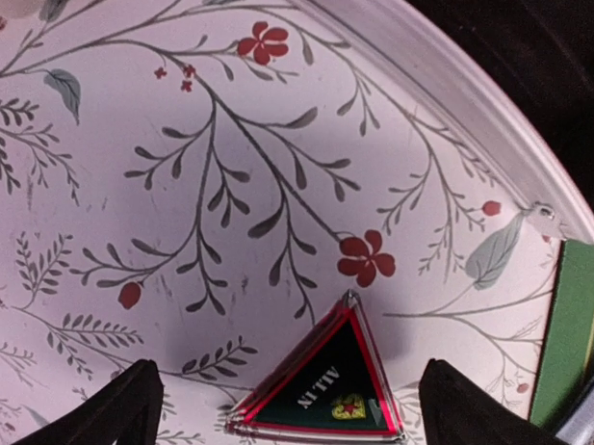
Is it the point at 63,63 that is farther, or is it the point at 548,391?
the point at 548,391

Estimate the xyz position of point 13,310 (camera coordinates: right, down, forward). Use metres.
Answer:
(-0.119, 0.038, 0.099)

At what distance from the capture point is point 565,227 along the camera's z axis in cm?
8.0

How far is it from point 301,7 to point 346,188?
0.06 meters

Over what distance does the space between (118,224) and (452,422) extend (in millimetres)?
117

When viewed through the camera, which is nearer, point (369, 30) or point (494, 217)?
point (369, 30)

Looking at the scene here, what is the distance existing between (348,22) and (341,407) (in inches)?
4.92

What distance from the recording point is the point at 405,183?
0.10 meters

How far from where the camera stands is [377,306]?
0.10 metres

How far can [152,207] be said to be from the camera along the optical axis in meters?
0.10

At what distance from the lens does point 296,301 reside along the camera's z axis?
10.2 centimetres

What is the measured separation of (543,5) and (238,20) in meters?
0.11

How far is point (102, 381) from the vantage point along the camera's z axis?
0.10 metres

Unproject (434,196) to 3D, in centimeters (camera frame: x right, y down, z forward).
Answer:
(4.5, -0.8, 10.0)

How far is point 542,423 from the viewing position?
11.3 cm

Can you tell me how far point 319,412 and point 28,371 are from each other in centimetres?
12.8

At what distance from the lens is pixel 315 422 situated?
103mm

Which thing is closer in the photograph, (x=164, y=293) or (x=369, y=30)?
(x=369, y=30)

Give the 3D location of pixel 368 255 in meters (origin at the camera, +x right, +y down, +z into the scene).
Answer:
(0.022, 0.010, 0.101)

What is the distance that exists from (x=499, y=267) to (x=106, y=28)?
166 mm

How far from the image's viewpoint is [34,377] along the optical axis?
0.10 m
